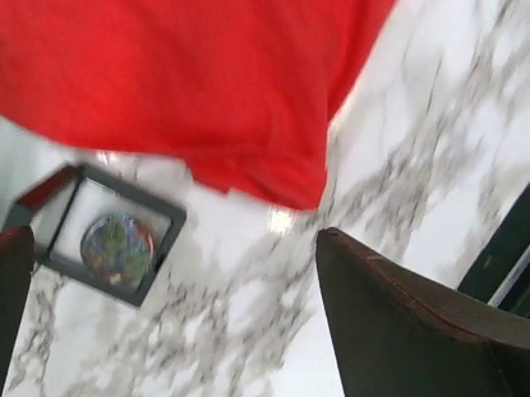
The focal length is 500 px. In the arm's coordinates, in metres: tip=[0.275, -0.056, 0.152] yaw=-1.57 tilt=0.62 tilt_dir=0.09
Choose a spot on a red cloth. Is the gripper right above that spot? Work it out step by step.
Red cloth: pixel (189, 12)
Going straight down, the gripper lands at: (197, 153)
Gap right in the image ≈ -0.005 m
Gap up in the image ≈ 0.072 m
Image right, in the arm's axes = (cos(yaw), sin(yaw)) = (cos(-1.57), sin(-1.57)) = (0.001, -1.000)
Image up, in the arm's axes = (-sin(yaw), cos(yaw)) = (1.000, 0.001)
Move = gap right * image right + gap up * image up = -0.005 * (0.001, -1.000) + 0.072 * (1.000, 0.001) = (0.072, 0.005) m
Target = tip + move = (0.275, -0.056) + (0.072, 0.005) = (0.347, -0.051) m
Distance to move = sqrt(0.072^2 + 0.005^2) = 0.072 m
Lined up (within 0.02 m)? 0.072 >= 0.02, so no
